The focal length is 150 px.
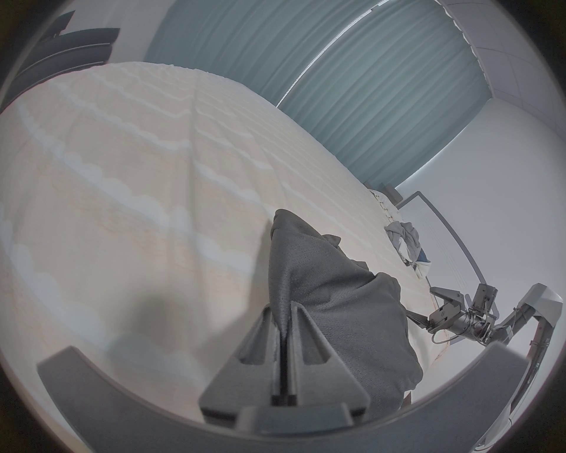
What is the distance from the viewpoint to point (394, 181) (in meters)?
1.646

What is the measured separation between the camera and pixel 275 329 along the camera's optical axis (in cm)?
6.4

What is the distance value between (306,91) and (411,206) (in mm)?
1578

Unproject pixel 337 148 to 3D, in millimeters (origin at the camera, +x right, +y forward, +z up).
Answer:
(573, 1448, 823)

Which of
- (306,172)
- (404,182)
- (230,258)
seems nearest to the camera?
(230,258)

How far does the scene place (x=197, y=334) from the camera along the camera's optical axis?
0.062 meters

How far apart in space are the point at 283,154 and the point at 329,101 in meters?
1.366

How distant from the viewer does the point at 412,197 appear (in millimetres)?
1388

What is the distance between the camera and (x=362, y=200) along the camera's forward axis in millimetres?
690

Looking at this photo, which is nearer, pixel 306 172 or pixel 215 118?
pixel 215 118

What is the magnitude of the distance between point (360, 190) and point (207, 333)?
3.297 feet

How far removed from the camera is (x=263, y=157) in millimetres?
233

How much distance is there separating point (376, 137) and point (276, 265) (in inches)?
71.64

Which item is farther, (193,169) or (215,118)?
(215,118)

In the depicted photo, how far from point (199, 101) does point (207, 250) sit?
0.300m

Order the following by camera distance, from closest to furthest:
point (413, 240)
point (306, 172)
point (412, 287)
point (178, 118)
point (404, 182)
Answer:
1. point (178, 118)
2. point (306, 172)
3. point (412, 287)
4. point (413, 240)
5. point (404, 182)

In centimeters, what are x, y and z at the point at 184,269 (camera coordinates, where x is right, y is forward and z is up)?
(-5.7, 7.8, -2.5)

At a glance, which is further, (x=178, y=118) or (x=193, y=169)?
(x=178, y=118)

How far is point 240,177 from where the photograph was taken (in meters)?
0.163

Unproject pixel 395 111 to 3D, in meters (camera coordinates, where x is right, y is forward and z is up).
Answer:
(1.117, 1.066, 1.142)

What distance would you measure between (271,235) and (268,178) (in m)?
0.101

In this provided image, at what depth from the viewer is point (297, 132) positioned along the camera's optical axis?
701 mm

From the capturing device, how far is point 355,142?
1.381 metres
